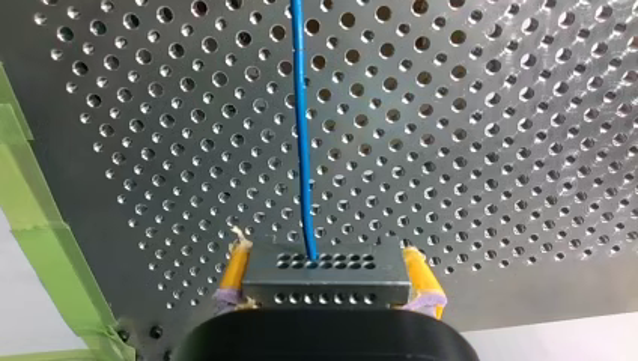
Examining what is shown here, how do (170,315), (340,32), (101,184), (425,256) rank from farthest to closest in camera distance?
1. (170,315)
2. (425,256)
3. (101,184)
4. (340,32)

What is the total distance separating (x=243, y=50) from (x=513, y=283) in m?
0.261

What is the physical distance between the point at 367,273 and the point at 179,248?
25.2 cm

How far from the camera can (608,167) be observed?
30.1 centimetres

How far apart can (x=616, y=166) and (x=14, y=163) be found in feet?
1.310

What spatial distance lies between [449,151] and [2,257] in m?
0.338

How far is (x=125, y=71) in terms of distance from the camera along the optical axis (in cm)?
27.1

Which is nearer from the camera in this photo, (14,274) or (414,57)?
(414,57)

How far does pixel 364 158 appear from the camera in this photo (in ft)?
0.976

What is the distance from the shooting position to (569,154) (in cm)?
29.4

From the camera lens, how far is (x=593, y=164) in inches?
11.73

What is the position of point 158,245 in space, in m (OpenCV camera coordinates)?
(-0.120, 0.039, 0.336)

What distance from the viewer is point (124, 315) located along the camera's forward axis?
37.1cm

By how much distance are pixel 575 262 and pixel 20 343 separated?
46.3 centimetres

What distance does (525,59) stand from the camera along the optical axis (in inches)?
10.54

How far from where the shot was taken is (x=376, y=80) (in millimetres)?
272

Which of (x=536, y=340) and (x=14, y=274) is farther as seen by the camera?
(x=536, y=340)

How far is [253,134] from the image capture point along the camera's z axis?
290mm

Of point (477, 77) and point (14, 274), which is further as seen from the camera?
point (14, 274)

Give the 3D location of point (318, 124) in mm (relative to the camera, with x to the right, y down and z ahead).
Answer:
(-2, -44, 286)

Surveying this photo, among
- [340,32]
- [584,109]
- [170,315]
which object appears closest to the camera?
[340,32]

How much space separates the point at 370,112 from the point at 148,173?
0.154m

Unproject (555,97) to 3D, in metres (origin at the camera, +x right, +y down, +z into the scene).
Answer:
(0.142, -0.058, 0.276)
